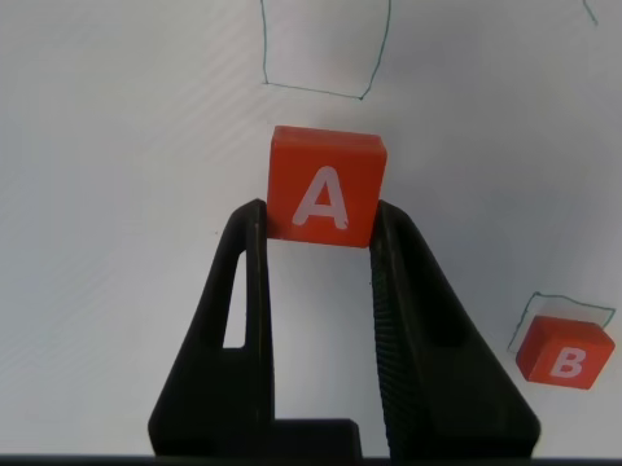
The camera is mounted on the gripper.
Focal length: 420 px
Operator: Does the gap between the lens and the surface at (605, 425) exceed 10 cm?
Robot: Yes.
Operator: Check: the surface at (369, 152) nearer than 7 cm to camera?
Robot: No.
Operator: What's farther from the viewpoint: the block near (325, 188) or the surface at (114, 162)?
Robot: The more distant is the surface at (114, 162).
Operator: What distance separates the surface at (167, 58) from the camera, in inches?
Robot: Roughly 6.2 in.
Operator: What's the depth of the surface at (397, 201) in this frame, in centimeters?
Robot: Somewhere near 18.4 cm.
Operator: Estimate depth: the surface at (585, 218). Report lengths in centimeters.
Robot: Estimated at 18.6 cm.
